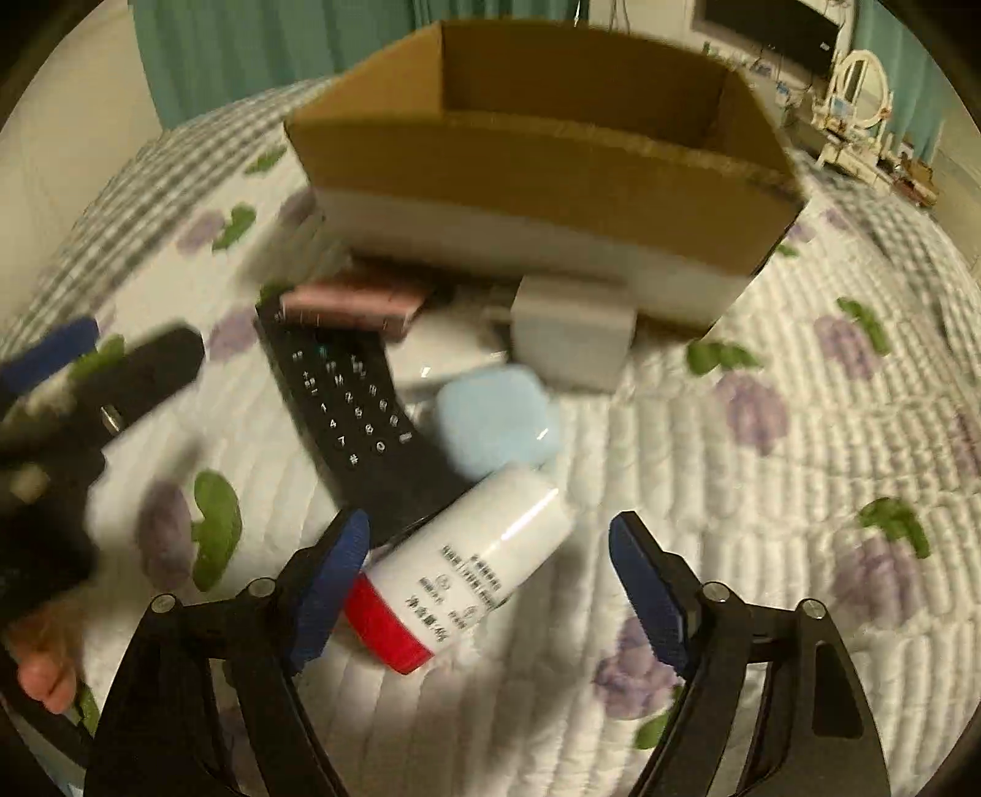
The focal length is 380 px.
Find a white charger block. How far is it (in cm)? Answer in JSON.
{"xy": [571, 338], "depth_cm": 15.5}
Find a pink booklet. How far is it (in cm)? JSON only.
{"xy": [356, 304], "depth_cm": 15.5}
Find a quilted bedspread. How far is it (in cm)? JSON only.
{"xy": [767, 491], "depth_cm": 12.8}
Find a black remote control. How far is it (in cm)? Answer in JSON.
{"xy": [362, 423], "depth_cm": 14.3}
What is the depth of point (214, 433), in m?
0.140
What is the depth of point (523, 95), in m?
0.221
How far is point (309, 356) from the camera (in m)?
0.157
